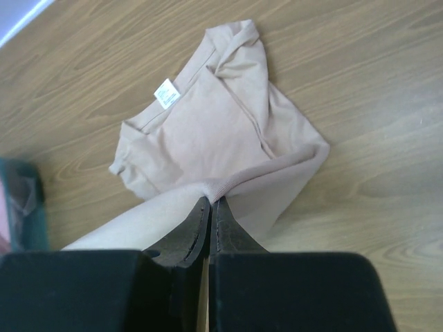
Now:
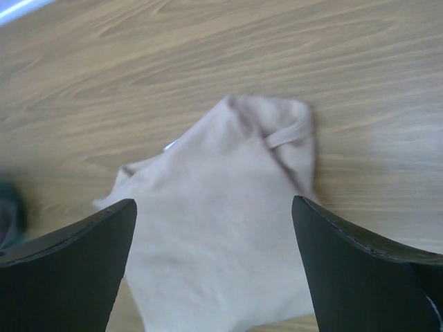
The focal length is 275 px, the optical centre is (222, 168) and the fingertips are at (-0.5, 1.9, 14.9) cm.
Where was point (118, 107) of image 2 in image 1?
[109, 62]
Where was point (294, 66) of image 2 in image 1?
out of view
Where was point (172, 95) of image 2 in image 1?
[149, 37]
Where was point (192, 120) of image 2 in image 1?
[167, 48]
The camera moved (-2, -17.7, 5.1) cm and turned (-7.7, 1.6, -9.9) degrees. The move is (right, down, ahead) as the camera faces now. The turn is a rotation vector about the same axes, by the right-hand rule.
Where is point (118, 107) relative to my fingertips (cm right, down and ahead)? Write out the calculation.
Same point in image 1: (109, 62)
Lens distortion: small
With the camera's turn undone = (109, 62) rotated by (7.7, -1.6, 9.9) degrees = (117, -5)
Disparity in y = -5 - 107 = -112 px
Pixels from centre = -5 - 168 = -173 px
Depth = (focal length × move down - pixels from centre × move ahead) / disparity = (275 × (-17.7) - (-173) × 5.1) / (-112) = (-4867.5 - (-882.3)) / (-112) = -3985.2 / (-112) = 35.6 cm
Right of the camera ≈ -13.7 cm
Down from the camera ≈ -7.9 cm
Offset = (right, down, depth) - fingertips = (-13.7, -7.9, 35.6) - (-0.5, 1.9, 14.9) = (-13.2, -9.8, 20.7) cm
If I closed now, would that point be between the fingertips? no
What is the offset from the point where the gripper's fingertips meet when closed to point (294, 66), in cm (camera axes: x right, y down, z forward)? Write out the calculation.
Same point in image 1: out of view, so can't triangulate
Depth ≈ 25.5 cm
Right of the camera = (x - centre x) × depth / focal length = (294 - 222) × 25.5 / 275 = 6.7 cm
Down from the camera = (y - centre y) × depth / focal length = (66 - 168) × 25.5 / 275 = -9.5 cm
Offset = (right, down, depth) - fingertips = (6.7, -9.5, 25.5) - (-0.5, 1.9, 14.9) = (7.2, -11.4, 10.6) cm
If I closed now, would that point be between the fingertips? no
